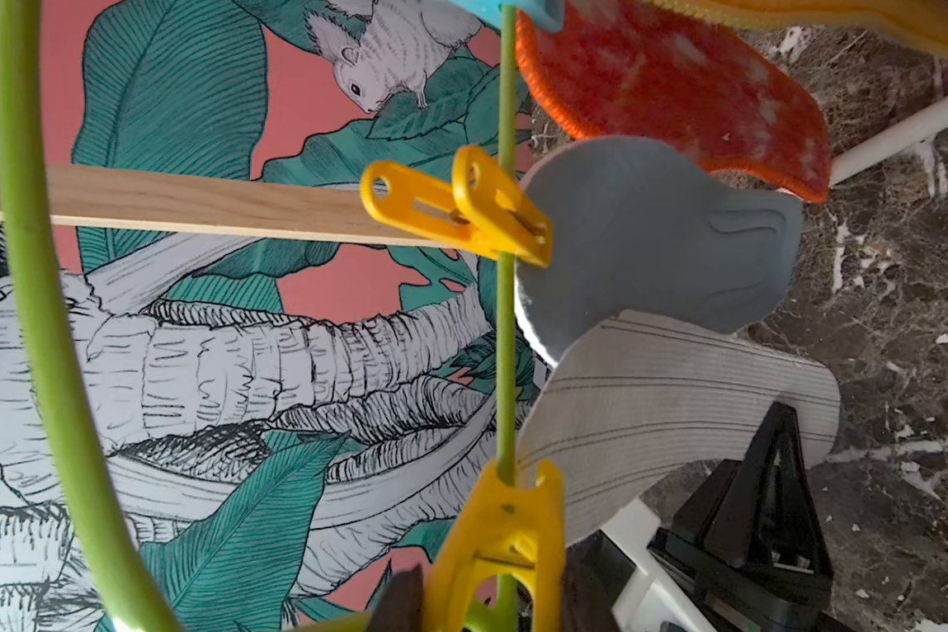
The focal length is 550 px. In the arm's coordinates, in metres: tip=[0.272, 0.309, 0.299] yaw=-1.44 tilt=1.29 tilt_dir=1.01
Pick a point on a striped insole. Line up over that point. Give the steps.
Striped insole: at (659, 401)
Spot straight below the gripper: (486, 592)
Gap right in the picture ≈ -0.081 m (measured parallel to the ground, though from here the point appears right of the landing spot)
Gap up in the picture ≈ 0.029 m
Picture right, in the arm's axes = (cos(yaw), sin(yaw)) = (cos(-1.44), sin(-1.44)) = (0.130, -0.991)
Picture up, in the arm's axes = (-sin(yaw), cos(yaw)) = (0.991, 0.130)
Move = gap right × picture right + gap up × picture up = -0.081 × (0.130, -0.991) + 0.029 × (0.991, 0.130) = (0.018, 0.084) m
Goal = tip + move = (0.272, 0.309) + (0.018, 0.084) = (0.290, 0.393) m
Distance to move = √(0.018² + 0.084²) = 0.086 m
Lined up before the move (within 0.02 m)? 0.086 ≥ 0.02, so no
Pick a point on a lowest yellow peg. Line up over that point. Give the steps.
Lowest yellow peg: at (505, 555)
Spot straight below the gripper: (486, 592)
Gap right in the picture ≈ -0.009 m (measured parallel to the ground, though from here the point appears right of the landing spot)
Gap up in the picture ≈ 0.002 m
Picture right, in the arm's axes = (cos(yaw), sin(yaw)) = (cos(-1.44), sin(-1.44)) = (0.130, -0.991)
Picture up, in the arm's axes = (-sin(yaw), cos(yaw)) = (0.991, 0.130)
Move = gap right × picture right + gap up × picture up = -0.009 × (0.130, -0.991) + 0.002 × (0.991, 0.130) = (0.001, 0.009) m
Goal = tip + move = (0.272, 0.309) + (0.001, 0.009) = (0.273, 0.318) m
Distance to move = √(0.001² + 0.009²) = 0.009 m
Lined up before the move (within 0.02 m)? 0.009 < 0.02, so yes
